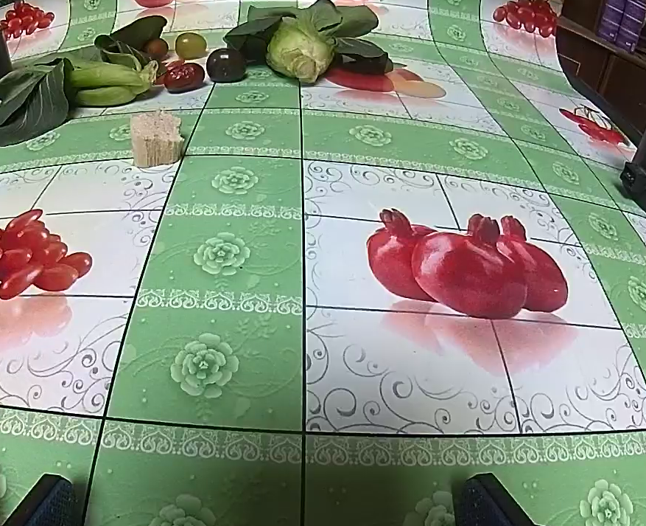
does the surface at (222, 13) sit closer to the lens than the surface at (625, 492) does
A: Yes
B: No
B
What's the camera depth reading for the surface at (276, 166)?
A: 1.58 metres
B: 0.42 metres
C: 0.21 metres
D: 0.81 metres
C
how far between the surface at (227, 133) and the surface at (380, 18)
A: 0.77 metres
B: 0.29 metres
C: 0.47 metres
D: 0.17 metres
B
What's the depth to the surface at (227, 133)?
A: 0.24 metres
B: 0.13 metres
A
